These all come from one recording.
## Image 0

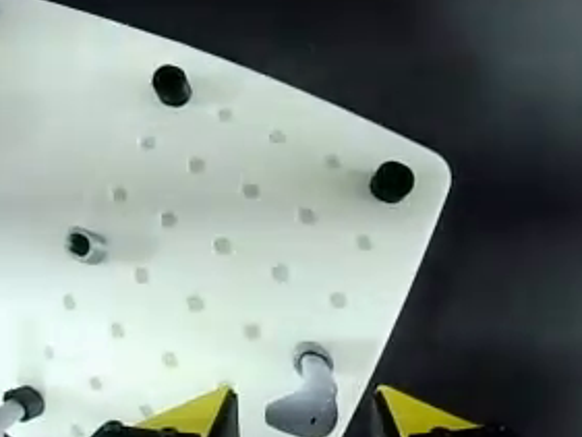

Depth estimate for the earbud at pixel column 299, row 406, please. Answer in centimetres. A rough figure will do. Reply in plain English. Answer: Along the camera's viewing axis, the earbud at pixel column 299, row 406 is 10cm out.
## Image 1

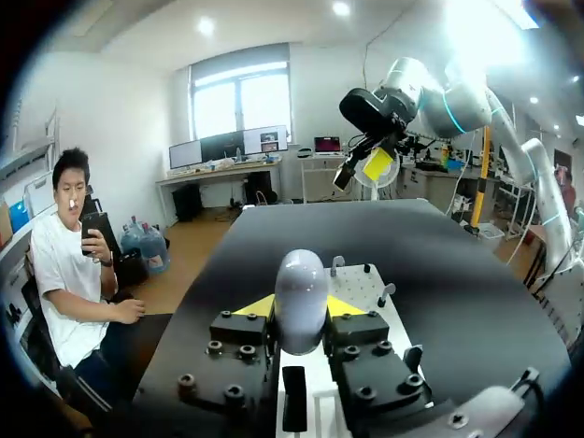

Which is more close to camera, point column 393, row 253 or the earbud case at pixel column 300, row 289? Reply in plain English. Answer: In the depth comparison of point column 393, row 253 and the earbud case at pixel column 300, row 289, the closer one is the earbud case at pixel column 300, row 289.
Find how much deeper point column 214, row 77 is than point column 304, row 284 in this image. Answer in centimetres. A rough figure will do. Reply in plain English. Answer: How much farther point column 214, row 77 is than point column 304, row 284 from the camera: 227cm.
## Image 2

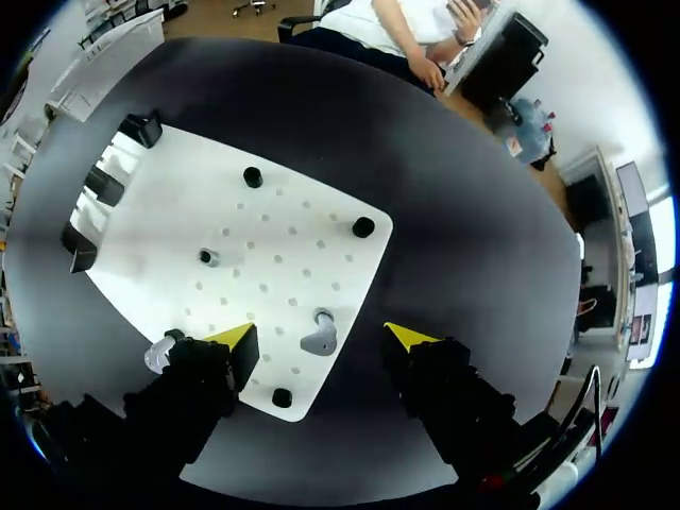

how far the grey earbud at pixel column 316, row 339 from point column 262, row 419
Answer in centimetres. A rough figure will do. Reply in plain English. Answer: Between the grey earbud at pixel column 316, row 339 and point column 262, row 419, the distance is 9cm.
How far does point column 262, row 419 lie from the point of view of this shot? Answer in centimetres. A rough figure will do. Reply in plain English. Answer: The range from the camera to point column 262, row 419 is 12cm.
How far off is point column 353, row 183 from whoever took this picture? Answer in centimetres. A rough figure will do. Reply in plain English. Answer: Point column 353, row 183 is at a depth of 16cm.
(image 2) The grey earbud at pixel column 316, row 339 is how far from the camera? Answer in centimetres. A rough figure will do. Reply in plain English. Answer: The distance between the lens and the grey earbud at pixel column 316, row 339 is 10cm.
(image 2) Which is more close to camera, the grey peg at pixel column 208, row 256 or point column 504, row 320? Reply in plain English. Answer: In the comparison between the grey peg at pixel column 208, row 256 and point column 504, row 320, the closer to the camera is the grey peg at pixel column 208, row 256.
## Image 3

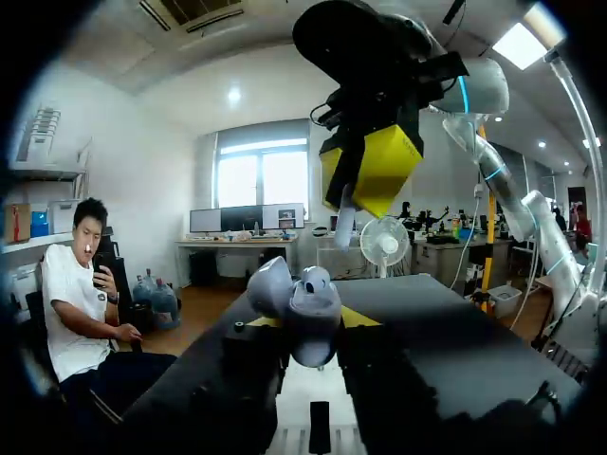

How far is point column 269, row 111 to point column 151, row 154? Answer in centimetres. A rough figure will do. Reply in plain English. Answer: Straight-line distance, point column 269, row 111 to point column 151, row 154: 179cm.
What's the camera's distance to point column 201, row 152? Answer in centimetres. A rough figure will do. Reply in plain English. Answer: As far as I can tell, point column 201, row 152 is 291cm from the camera.
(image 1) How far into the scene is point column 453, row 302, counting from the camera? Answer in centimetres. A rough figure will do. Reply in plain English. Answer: The camera is separated from point column 453, row 302 by 21cm.
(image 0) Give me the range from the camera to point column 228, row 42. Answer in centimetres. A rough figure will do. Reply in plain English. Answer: The distance from the camera to point column 228, row 42 comes out to 16cm.
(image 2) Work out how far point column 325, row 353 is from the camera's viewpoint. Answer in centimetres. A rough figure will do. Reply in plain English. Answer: The image puts point column 325, row 353 at a depth of 10cm.
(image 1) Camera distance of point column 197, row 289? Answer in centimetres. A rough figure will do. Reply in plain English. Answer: The camera sees point column 197, row 289 at a depth of 32cm.
